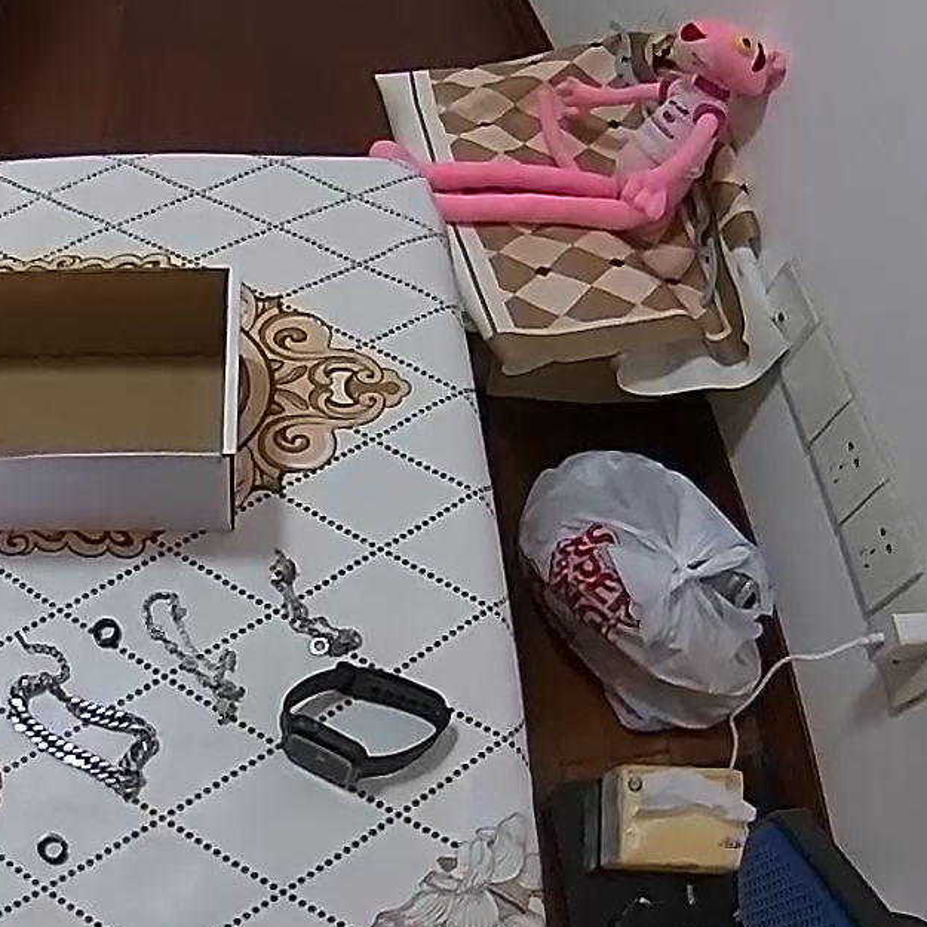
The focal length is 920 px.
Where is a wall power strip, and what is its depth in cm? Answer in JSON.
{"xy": [855, 467], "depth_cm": 74.6}
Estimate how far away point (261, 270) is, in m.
0.551
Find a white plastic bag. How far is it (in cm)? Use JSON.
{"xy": [647, 586], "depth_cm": 77.6}
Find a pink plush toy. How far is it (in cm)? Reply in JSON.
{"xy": [675, 128], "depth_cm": 83.9}
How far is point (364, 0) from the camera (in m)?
1.535
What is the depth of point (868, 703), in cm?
73.6
